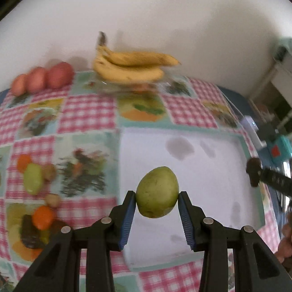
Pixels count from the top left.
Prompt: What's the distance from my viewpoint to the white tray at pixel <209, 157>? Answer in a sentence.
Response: Its depth is about 27.1 cm.

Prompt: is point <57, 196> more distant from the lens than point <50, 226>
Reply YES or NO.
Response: YES.

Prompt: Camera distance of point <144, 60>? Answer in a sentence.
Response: The camera is 28.9 cm from point <144, 60>.

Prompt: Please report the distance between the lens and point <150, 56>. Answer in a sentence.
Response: Its depth is about 28.4 cm.

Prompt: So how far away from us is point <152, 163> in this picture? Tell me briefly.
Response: Maybe 24.0 cm.

